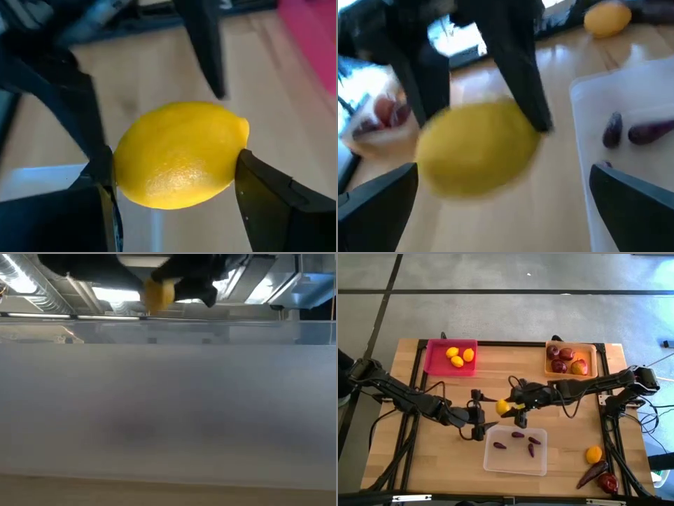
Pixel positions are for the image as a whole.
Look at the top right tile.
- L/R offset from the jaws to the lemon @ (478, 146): left: 1.3 cm
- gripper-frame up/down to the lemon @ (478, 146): up: 1.2 cm
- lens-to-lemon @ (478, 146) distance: 10.9 cm
